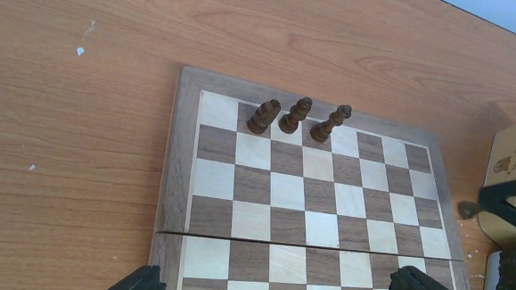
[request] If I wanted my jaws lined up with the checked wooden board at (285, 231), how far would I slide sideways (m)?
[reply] right: 0.006
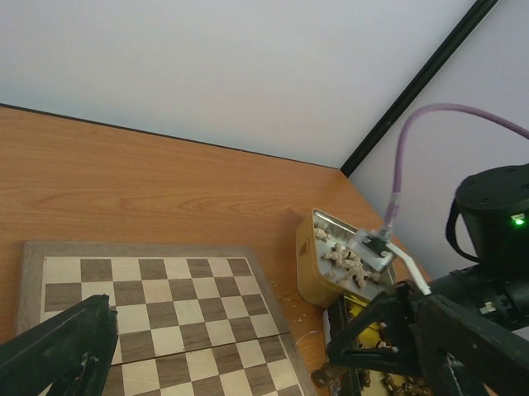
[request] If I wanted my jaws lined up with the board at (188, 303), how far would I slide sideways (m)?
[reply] left: 0.089
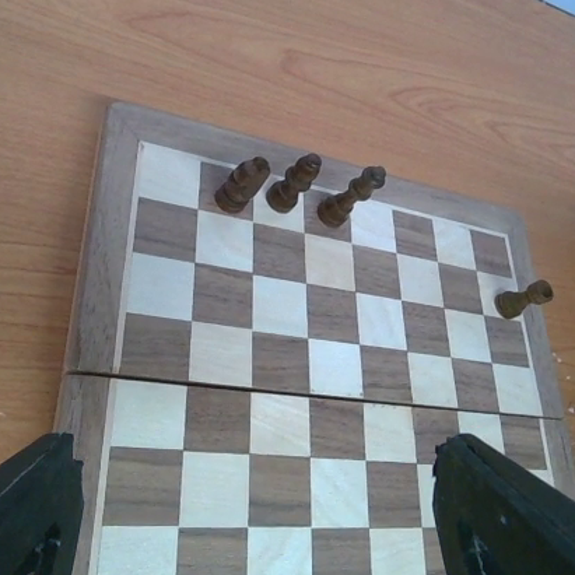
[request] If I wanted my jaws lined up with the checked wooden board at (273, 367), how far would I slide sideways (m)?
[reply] right: 0.007
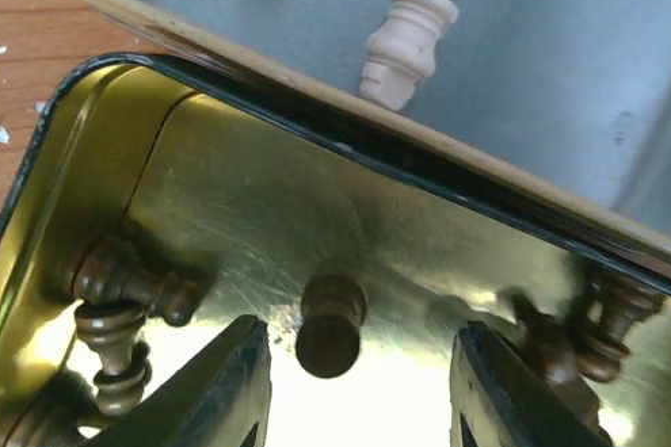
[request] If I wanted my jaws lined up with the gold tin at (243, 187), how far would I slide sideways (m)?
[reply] left: 0.031
